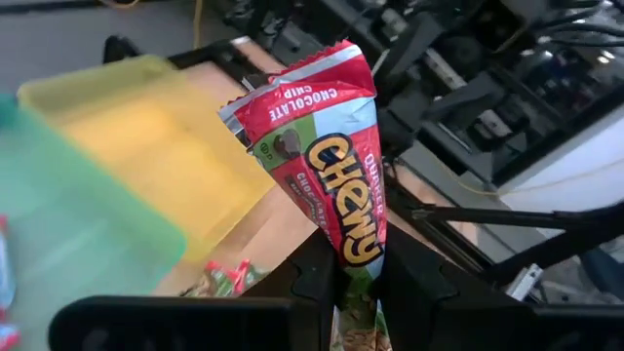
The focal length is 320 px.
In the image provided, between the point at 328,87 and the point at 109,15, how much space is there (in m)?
2.478

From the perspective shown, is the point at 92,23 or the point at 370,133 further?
the point at 92,23

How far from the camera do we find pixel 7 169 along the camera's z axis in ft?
1.051

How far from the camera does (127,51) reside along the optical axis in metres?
0.482

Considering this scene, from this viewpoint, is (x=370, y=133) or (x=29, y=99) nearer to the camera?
(x=370, y=133)

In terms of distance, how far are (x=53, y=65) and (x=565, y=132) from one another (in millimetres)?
3582

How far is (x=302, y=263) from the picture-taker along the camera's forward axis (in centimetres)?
7.2

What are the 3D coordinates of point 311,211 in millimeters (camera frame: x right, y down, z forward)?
(-1, 8, 82)

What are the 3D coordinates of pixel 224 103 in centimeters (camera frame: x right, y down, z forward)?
(-16.3, -13.6, 57.2)

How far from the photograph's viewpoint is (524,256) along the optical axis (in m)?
0.593

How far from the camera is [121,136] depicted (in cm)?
41.3

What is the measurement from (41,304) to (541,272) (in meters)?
0.732

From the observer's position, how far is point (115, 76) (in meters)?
0.409

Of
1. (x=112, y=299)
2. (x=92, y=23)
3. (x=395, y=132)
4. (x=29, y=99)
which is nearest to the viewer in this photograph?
(x=112, y=299)

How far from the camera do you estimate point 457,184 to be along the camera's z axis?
2.944 ft

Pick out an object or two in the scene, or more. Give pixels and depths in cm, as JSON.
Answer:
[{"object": "red chocolate-chip Chewy granola bar", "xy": [328, 155], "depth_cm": 7.6}]

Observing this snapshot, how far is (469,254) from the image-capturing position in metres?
0.672

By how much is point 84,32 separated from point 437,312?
2.284m
